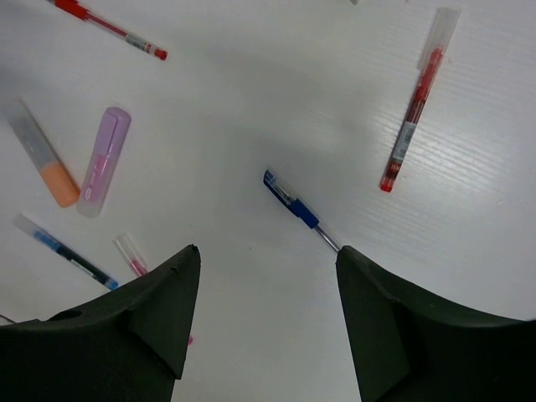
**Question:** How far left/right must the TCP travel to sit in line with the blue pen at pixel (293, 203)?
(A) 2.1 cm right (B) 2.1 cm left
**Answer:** A

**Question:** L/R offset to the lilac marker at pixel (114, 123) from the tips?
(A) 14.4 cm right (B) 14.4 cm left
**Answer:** B

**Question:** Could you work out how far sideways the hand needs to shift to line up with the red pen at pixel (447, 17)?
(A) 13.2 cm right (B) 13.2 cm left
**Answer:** A

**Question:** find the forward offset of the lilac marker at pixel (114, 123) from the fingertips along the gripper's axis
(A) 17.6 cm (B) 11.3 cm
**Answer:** A

